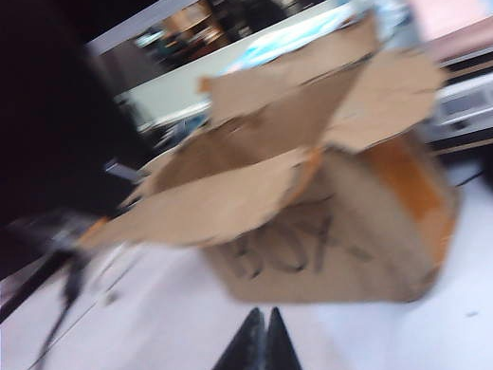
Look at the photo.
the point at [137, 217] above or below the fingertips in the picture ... Above.
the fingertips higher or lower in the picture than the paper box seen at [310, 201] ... Lower.
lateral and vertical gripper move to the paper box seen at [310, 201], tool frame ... Right 7 millimeters and down 98 millimeters.
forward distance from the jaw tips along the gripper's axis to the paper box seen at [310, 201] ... 161 millimeters.
